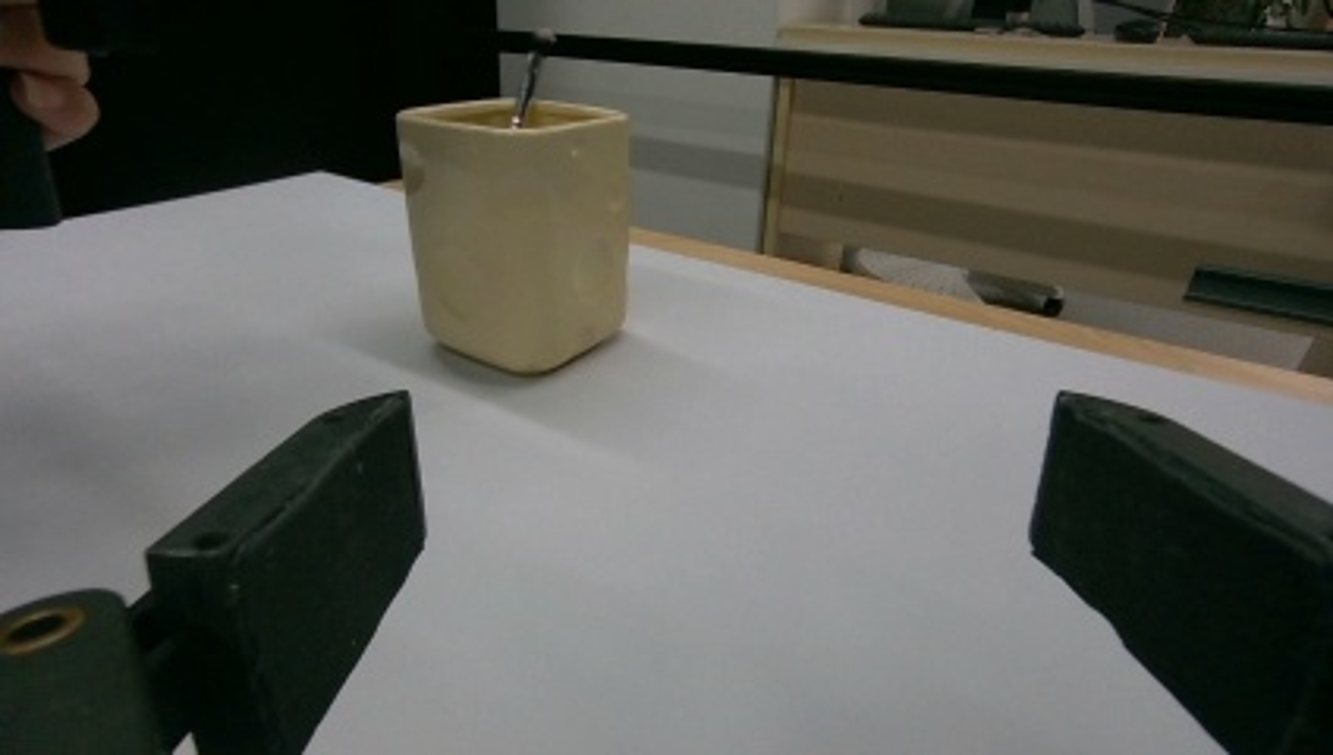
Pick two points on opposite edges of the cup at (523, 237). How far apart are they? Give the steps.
Physical size: about 9.5 cm
Edges: (413, 237), (627, 237)
Size in pixels = 627 - 413 = 214 px
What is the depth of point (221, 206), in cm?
54.7
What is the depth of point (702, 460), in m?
0.263
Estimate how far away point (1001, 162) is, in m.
1.265
